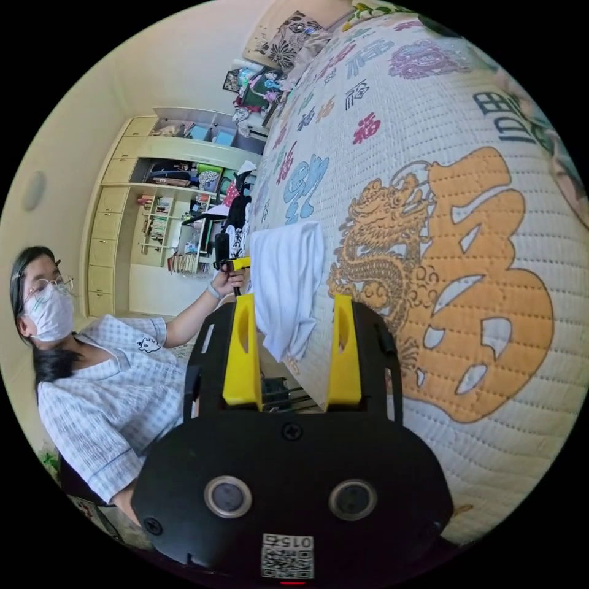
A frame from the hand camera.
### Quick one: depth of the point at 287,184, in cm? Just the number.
31.6

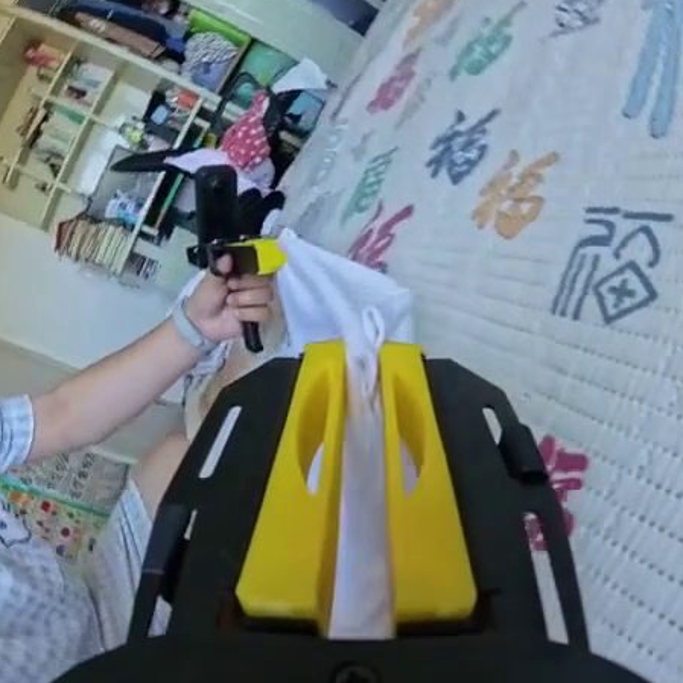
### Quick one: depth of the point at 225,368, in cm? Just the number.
73.1

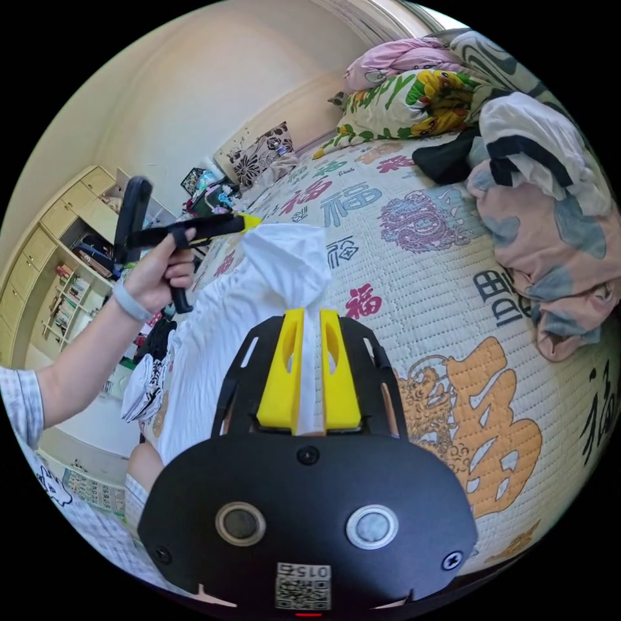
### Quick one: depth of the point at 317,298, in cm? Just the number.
25.4

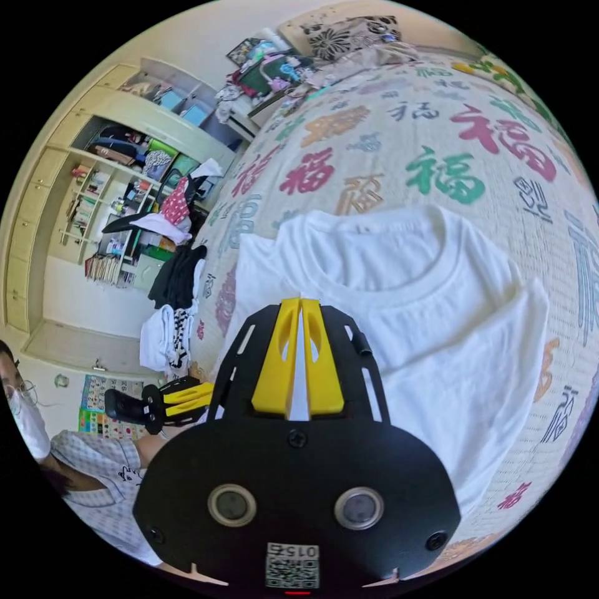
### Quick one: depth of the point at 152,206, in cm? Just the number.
128.6

